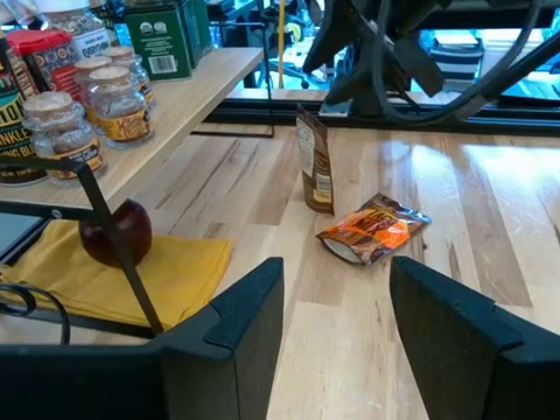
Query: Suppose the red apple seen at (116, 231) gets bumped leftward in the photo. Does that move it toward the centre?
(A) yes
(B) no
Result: B
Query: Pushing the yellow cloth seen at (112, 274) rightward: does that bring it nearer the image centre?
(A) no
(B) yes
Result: B
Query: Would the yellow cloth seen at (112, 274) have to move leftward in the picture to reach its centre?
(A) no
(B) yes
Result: A
